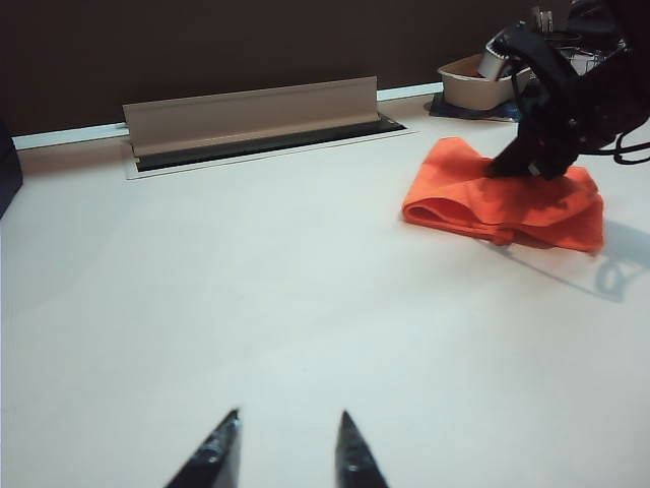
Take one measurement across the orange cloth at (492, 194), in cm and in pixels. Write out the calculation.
Real size ≈ 16.9 cm
Edges: (417, 176), (601, 220)
Size in the image = √((601 - 417)² + (220 - 176)²) = 189 px
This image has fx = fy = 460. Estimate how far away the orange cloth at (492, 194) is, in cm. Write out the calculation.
Distance from the camera = focal length · real size / size in the image = 460 · 16.9 / 189 = 41.1 cm
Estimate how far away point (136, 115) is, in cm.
60.4
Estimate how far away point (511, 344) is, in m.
0.315
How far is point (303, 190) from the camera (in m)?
0.512
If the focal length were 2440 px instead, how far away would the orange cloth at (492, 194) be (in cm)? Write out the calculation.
Distance from the camera = focal length · real size / size in the image = 2440 · 16.9 / 189 = 218.2 cm
